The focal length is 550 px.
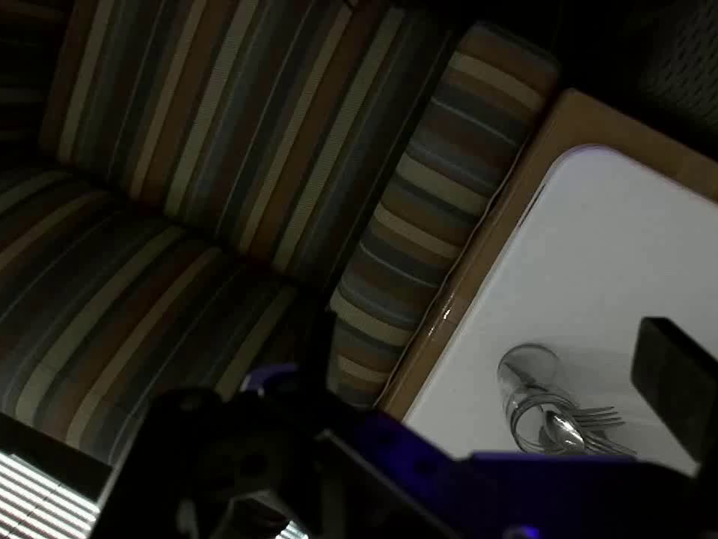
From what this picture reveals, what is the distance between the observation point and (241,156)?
0.910 m

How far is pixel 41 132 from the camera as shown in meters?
0.964

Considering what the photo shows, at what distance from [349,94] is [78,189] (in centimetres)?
46.6

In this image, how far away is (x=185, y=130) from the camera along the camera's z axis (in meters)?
0.915

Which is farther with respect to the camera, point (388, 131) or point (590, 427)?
point (388, 131)

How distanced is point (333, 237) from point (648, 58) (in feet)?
1.707

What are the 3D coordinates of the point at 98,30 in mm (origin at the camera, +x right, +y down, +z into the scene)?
(-412, -379, 898)

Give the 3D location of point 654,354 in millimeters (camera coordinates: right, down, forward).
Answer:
(81, 23, 146)

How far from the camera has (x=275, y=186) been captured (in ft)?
3.003

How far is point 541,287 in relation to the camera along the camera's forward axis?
64.1 cm

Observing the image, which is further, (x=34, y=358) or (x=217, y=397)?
(x=34, y=358)

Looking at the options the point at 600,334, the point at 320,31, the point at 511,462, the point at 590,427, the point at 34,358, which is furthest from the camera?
the point at 320,31

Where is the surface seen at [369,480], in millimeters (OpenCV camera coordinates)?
(2, 33, 86)

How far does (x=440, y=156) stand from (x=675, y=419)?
566 mm

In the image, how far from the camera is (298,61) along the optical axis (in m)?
0.854

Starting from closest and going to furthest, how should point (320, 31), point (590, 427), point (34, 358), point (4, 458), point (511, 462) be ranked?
point (511, 462), point (590, 427), point (34, 358), point (320, 31), point (4, 458)

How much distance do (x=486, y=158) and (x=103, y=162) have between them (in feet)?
2.154

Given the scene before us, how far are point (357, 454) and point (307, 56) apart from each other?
845 mm

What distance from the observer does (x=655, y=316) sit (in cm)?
62.6

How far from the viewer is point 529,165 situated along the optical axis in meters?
0.641

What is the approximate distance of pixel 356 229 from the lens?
2.993 feet

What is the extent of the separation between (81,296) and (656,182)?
0.742m
